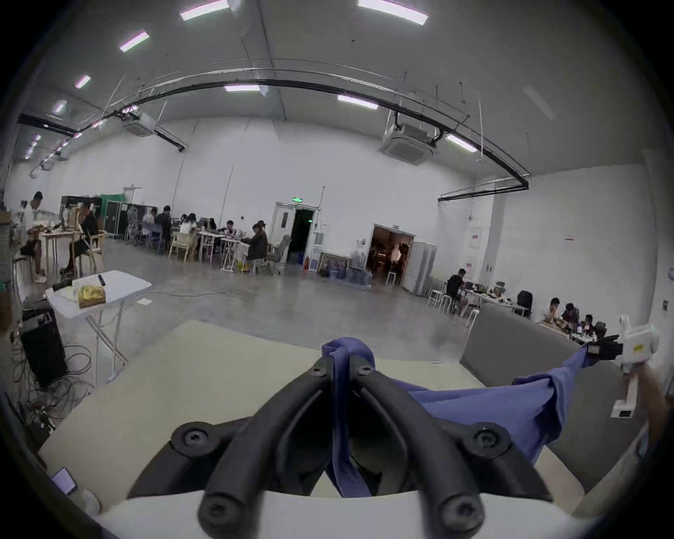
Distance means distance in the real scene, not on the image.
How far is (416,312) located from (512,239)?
17.225 feet

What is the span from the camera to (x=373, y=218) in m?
6.873

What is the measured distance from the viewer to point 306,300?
372.7cm

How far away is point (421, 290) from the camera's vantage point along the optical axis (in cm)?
639.3

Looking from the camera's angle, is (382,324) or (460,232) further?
(460,232)

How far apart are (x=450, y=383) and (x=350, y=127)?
7.599m

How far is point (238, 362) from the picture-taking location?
2.788ft

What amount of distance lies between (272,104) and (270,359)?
21.260ft

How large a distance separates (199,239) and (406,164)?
24.256 ft

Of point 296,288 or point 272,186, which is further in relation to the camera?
point 272,186

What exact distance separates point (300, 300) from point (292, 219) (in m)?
3.883

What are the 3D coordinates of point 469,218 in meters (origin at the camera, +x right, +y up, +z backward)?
(5.662, 2.225, -7.168)

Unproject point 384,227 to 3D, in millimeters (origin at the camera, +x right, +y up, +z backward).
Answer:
(1696, 1531, -6964)

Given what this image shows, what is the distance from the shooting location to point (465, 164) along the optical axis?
5.940 metres

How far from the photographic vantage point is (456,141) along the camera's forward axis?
184.81 inches

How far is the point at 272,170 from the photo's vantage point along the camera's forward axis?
20.374 ft

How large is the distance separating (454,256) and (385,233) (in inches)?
122.04

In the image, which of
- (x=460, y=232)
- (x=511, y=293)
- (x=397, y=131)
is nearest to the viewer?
(x=397, y=131)

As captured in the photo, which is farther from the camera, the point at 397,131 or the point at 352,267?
the point at 352,267

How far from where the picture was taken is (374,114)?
15.985 feet

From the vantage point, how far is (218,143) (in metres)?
5.739

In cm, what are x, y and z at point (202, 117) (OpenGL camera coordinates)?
(-553.7, 630.1, -534.7)

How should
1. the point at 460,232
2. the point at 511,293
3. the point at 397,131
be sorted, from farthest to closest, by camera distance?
the point at 460,232
the point at 511,293
the point at 397,131
